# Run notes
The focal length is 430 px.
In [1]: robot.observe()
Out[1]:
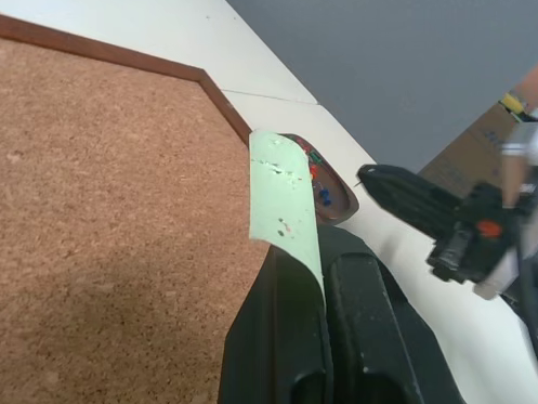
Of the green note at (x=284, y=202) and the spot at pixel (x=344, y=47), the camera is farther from the spot at pixel (x=344, y=47).
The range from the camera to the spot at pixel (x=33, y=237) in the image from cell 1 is 5.6 in.
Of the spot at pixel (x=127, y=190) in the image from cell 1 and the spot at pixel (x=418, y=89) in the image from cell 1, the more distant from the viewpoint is the spot at pixel (x=418, y=89) in the image from cell 1.
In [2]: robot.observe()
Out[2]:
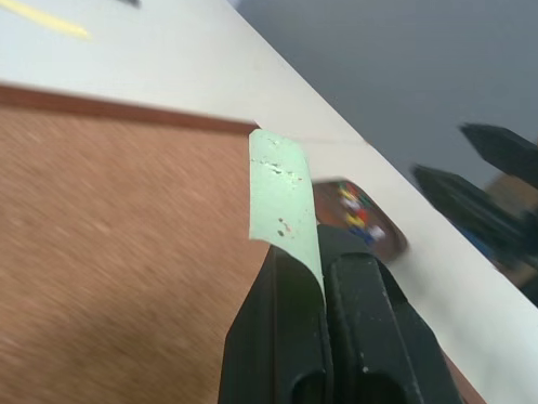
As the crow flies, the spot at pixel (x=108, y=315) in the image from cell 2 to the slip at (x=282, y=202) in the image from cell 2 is 4.4 in.
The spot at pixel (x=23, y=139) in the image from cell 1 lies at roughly 6.6 in from the camera.
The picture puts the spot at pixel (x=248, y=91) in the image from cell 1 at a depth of 16.4 in.
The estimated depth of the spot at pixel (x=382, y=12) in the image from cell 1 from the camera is 24.7 in.
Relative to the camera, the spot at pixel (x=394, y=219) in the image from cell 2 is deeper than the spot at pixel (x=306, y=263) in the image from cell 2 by 14.2 in.
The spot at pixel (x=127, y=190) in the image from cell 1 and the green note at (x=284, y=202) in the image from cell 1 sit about 5.0 in from each other.
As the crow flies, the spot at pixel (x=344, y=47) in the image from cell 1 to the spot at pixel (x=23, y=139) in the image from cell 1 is 22.7 in.
